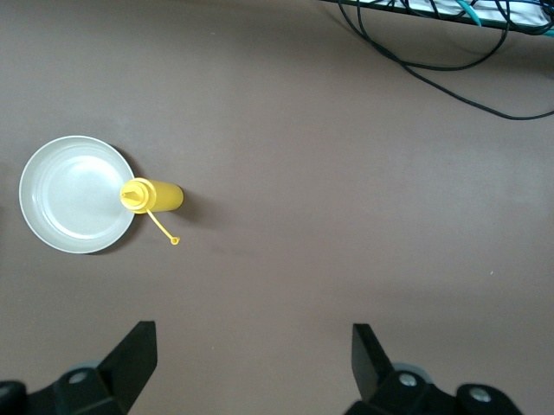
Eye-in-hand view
The range from the camera to the point at (443, 299) is 0.59 meters.
Seen from the camera, the point at (326, 105) lies at a depth of 0.58 meters.
The point at (194, 384) is at a depth of 0.60 meters.
Looking through the camera, the point at (532, 159) is about 0.58 meters away.
